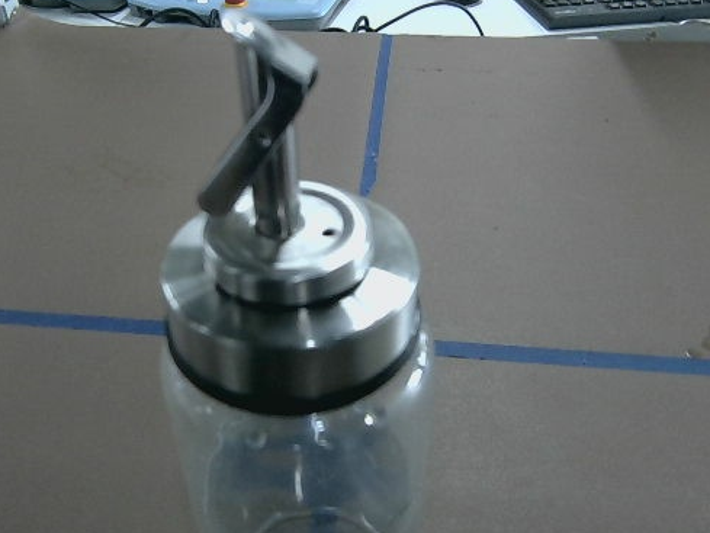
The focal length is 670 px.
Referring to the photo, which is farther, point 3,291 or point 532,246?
point 532,246

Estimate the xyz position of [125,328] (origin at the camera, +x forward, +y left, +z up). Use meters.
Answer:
(0.342, 0.118, -0.032)

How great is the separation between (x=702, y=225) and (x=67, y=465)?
373 millimetres

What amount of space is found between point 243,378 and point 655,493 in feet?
0.738

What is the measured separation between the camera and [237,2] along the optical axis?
0.879 metres

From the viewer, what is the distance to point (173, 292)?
0.123 metres

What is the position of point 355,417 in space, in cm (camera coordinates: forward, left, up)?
(12.8, 0.0, -2.8)

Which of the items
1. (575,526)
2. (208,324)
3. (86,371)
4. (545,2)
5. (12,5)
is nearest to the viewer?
(208,324)

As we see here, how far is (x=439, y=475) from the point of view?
0.284 metres

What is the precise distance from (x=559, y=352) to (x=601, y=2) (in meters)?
0.767

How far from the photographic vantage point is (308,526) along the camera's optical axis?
0.467 feet

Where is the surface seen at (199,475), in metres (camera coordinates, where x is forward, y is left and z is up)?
(0.144, 0.033, -0.045)

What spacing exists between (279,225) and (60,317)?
268mm

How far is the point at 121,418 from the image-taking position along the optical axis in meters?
0.300

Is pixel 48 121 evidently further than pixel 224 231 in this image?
Yes

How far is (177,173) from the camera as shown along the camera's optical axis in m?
0.453

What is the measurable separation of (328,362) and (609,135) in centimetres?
43.9

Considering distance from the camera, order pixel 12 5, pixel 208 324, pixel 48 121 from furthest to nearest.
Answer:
1. pixel 12 5
2. pixel 48 121
3. pixel 208 324

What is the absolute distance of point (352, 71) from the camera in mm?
577

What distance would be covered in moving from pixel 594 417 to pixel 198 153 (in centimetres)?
31.1

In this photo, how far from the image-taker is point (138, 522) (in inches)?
10.40

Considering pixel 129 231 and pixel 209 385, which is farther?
pixel 129 231

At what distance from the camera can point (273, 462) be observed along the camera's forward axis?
0.432 ft
